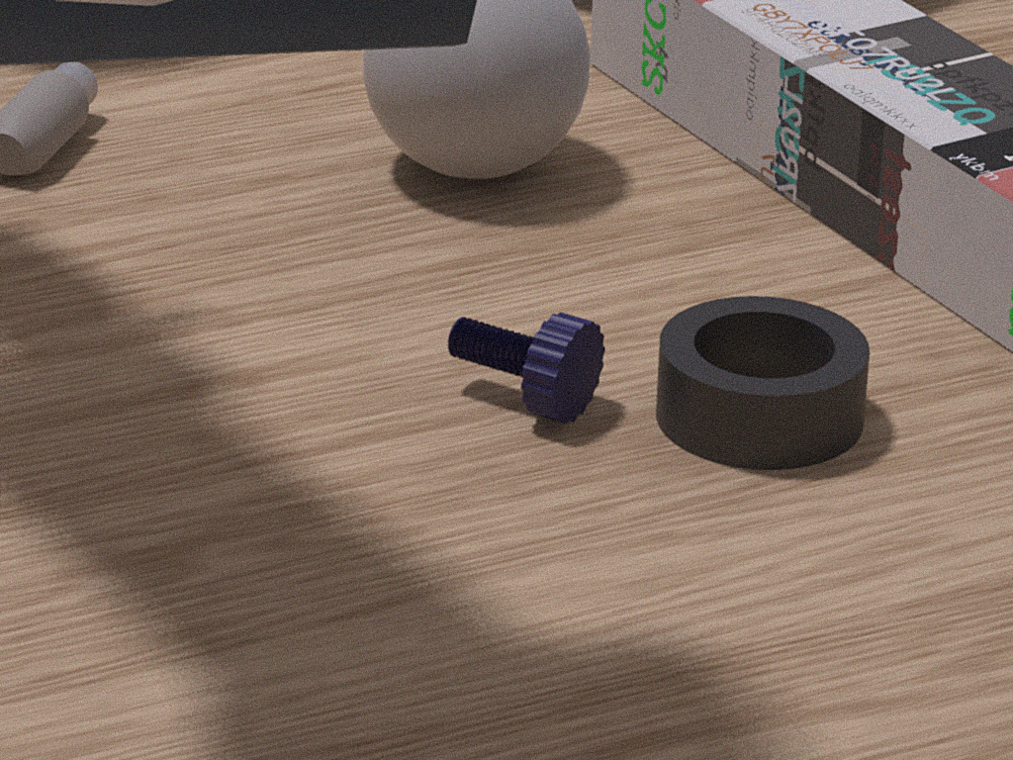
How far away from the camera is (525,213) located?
91.7cm

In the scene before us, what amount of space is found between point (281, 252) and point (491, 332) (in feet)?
0.29

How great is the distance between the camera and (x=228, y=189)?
3.034 ft

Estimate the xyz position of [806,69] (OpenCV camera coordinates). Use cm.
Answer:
(7.5, -7.8, 90.6)

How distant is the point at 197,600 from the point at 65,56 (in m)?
0.15

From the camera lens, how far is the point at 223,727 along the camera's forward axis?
713 mm

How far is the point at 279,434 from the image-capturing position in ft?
2.67

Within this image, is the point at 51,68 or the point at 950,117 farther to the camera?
the point at 51,68

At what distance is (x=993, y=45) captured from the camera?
101.8 centimetres

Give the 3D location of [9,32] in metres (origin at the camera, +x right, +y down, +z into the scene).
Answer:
(-0.087, -0.061, 0.636)

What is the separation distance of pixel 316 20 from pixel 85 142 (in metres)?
0.31

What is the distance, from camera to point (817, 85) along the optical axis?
2.963 ft

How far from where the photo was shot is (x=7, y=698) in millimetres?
720

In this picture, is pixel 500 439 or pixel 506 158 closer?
pixel 500 439

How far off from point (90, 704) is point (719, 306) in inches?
7.59

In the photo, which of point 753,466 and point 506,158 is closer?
point 753,466

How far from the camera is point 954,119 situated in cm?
88.1

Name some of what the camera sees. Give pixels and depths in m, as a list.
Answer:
- bolt [540, 360]: 0.811 m
- plug [45, 117]: 0.924 m
